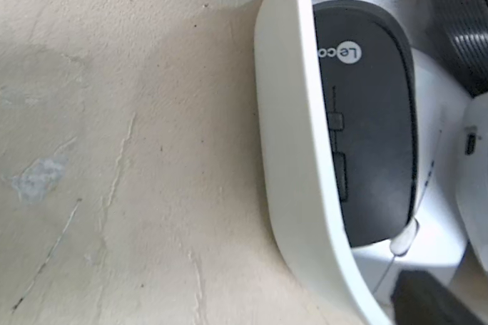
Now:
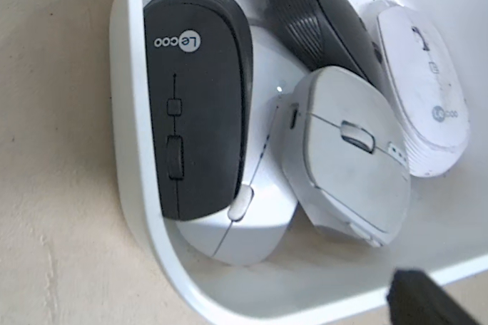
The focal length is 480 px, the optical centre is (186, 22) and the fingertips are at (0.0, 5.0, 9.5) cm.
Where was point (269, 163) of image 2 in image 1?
[434, 194]
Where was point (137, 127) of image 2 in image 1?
[314, 132]
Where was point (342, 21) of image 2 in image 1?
out of view
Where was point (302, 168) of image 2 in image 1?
out of view
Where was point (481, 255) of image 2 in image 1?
out of view
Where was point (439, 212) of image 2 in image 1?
out of view
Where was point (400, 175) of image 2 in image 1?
out of view
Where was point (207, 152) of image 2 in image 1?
[373, 172]
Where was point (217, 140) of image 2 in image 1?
[384, 160]
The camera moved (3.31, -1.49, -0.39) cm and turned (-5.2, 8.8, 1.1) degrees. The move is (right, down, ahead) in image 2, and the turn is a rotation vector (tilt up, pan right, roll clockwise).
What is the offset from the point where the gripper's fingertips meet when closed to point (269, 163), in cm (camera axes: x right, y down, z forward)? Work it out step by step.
Match in image 1: (434, 194)
Lens distortion: small
With the camera's turn undone = (434, 194) rotated by (5.2, -8.8, -1.1) degrees = (344, 134)
Parallax in x = 344 - 269 = 75 px
Pixels from centre = 344 - 186 = 158 px
Depth = (focal length * move right - pixels from centre * move ahead) / parallax = (480 * 3.31 - 158 * (-0.39)) / 75 = (1588.8 - (-61.62)) / 75 = 1650.42 / 75 = 22.0 cm
Right of the camera ≈ 3.8 cm
Down from the camera ≈ 6.1 cm
Offset = (right, down, depth) - fingertips = (3.8, 6.1, 22.0) - (0.0, 5.0, 9.5) = (3.8, 1.1, 12.5) cm
Would closing now pinch that exact spot? no
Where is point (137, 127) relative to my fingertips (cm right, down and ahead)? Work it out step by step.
Match in image 1: (314, 132)
Lens distortion: small
With the camera's turn undone = (314, 132) rotated by (5.2, -8.8, -1.1) degrees = (238, 83)
Parallax in x = 238 - 137 = 101 px
Pixels from centre = 238 - 186 = 52 px
Depth = (focal length * move right - pixels from centre * move ahead) / parallax = (480 * 3.31 - 52 * (-0.39)) / 101 = (1588.8 - (-20.28)) / 101 = 1609.08 / 101 = 15.9 cm
Right of the camera ≈ -1.6 cm
Down from the camera ≈ 3.3 cm
Offset = (right, down, depth) - fingertips = (-1.6, 3.3, 15.9) - (0.0, 5.0, 9.5) = (-1.6, -1.7, 6.4) cm
Would closing now pinch that exact spot? no
